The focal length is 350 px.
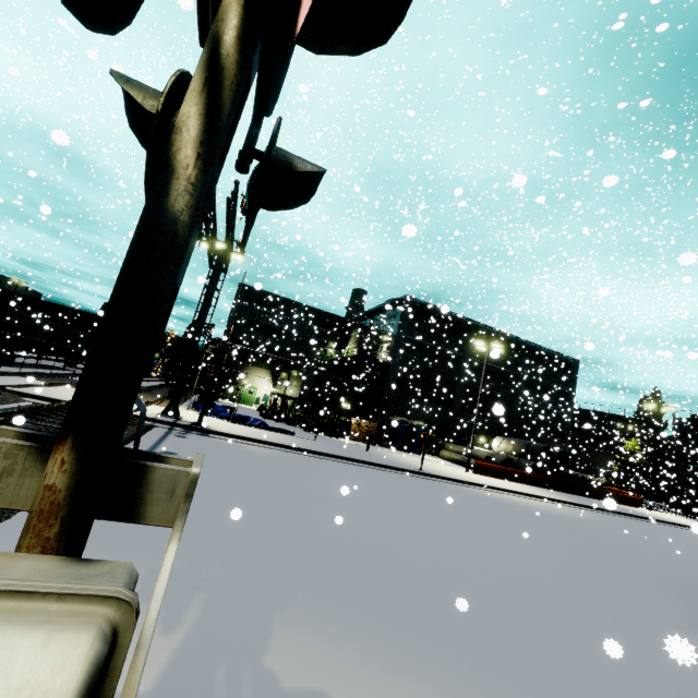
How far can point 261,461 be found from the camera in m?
12.9

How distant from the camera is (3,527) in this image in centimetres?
463

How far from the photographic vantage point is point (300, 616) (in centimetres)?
429

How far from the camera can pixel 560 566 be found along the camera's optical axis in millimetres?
9023

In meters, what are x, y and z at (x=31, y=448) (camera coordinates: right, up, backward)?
(-1.04, -0.33, -1.14)

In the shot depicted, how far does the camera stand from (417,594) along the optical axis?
559 cm

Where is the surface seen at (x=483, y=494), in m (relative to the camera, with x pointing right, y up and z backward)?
(7.13, -7.70, -18.47)

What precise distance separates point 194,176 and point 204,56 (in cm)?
50

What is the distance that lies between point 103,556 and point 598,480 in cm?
4246

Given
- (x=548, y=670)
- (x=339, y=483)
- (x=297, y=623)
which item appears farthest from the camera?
(x=339, y=483)

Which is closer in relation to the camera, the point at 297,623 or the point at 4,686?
the point at 4,686

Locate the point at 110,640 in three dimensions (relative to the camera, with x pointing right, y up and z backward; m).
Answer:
(-0.56, -0.68, -0.82)

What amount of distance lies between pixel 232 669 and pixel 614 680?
4959 mm

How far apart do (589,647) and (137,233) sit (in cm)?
772

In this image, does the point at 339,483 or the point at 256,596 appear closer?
the point at 256,596

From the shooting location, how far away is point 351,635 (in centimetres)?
416

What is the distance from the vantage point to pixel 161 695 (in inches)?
111

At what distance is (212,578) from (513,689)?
149 inches

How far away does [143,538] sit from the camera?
523cm

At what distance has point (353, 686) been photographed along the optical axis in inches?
133

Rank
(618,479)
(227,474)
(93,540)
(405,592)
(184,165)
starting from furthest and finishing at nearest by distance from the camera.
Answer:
(618,479)
(227,474)
(405,592)
(93,540)
(184,165)

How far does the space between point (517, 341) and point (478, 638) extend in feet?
122

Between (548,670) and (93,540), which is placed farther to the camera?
(93,540)
